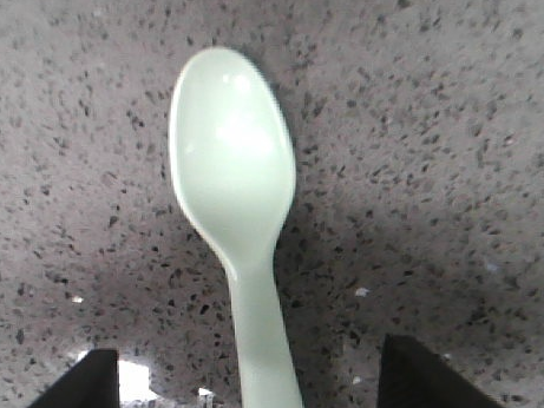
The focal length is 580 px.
In this image, is the spoon located at (234,152) less than 10 centimetres from the tips of the fingers?
Answer: yes
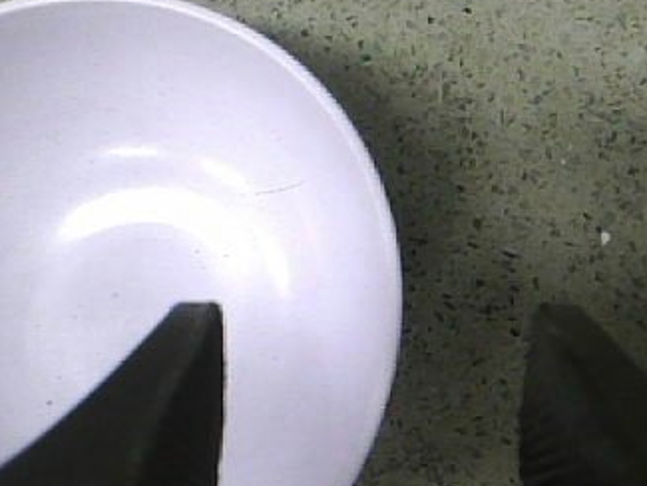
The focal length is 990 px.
In this image, is the bowl located at (44,281) less than 6 centimetres from the tips of the fingers?
Answer: no
